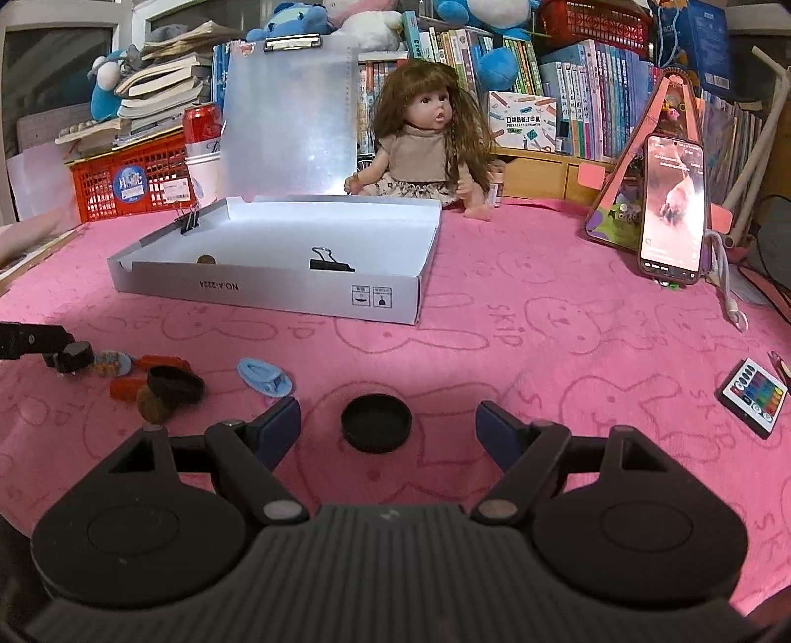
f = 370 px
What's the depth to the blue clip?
190 mm.

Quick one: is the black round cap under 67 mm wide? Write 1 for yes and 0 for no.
1

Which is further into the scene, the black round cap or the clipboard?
It's the clipboard.

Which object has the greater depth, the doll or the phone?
The doll, I'd say.

